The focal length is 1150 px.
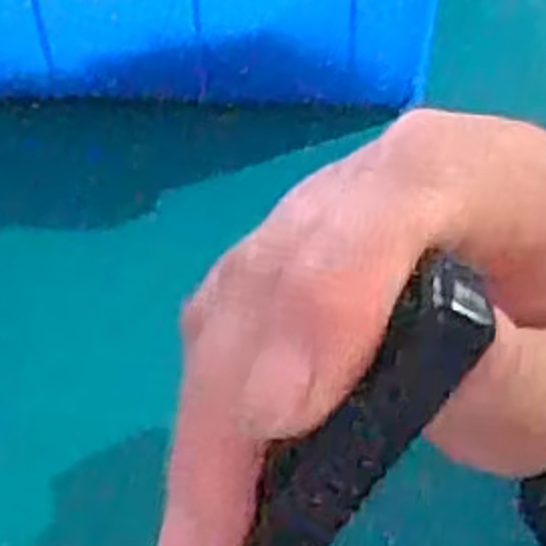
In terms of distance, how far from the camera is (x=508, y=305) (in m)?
0.211

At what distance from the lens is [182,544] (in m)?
0.178

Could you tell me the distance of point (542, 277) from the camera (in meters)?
0.211

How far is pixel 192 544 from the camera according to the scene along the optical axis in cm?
17.8

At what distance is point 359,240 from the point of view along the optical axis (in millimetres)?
164

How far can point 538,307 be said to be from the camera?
0.212 m
